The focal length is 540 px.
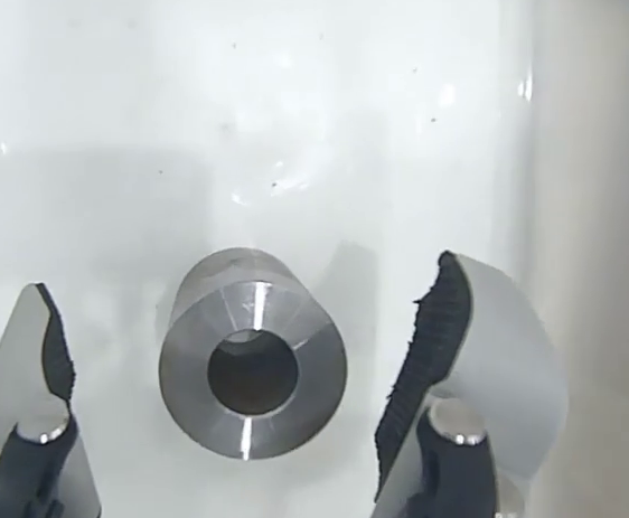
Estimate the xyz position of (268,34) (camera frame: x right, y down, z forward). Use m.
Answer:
(-0.013, -0.059, 0.141)

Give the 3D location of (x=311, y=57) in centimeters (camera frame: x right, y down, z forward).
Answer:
(-0.2, -5.3, 14.4)

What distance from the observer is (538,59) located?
0.501ft

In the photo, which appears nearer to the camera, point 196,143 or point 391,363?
point 196,143

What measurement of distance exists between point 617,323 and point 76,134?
0.144 metres

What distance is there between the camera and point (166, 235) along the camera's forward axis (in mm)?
145

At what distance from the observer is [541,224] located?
0.519 ft

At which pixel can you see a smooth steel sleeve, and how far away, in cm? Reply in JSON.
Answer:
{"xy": [250, 377], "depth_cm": 10.7}

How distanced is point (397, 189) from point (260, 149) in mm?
40

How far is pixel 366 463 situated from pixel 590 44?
0.129 m

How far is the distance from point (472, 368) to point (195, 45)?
104 millimetres

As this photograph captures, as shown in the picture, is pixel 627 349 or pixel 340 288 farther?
pixel 340 288

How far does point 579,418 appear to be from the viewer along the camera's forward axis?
15.1 centimetres

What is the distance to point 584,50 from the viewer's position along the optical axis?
0.140 m

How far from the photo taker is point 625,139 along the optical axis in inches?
5.16

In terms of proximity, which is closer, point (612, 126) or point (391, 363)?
point (612, 126)

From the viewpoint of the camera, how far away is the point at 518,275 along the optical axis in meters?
0.164

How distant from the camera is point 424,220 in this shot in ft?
0.515
